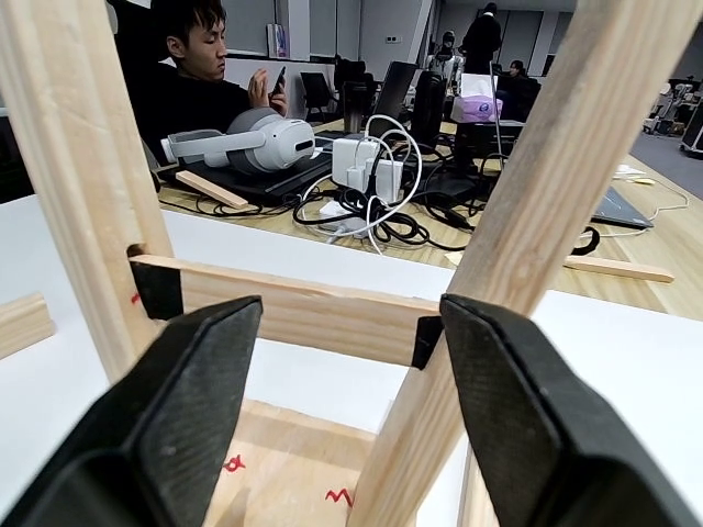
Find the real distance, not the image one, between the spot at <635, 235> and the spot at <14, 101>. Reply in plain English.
~0.731 m
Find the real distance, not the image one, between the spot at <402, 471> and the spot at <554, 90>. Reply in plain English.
~0.130 m
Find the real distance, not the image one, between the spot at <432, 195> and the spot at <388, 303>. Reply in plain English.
~0.536 m
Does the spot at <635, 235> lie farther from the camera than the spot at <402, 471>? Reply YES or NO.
YES
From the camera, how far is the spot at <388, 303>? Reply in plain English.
That's 0.118 m.
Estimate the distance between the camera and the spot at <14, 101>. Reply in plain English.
It's roughly 0.105 m from the lens.
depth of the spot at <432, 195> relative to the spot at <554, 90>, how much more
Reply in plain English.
About 0.521 m further away.
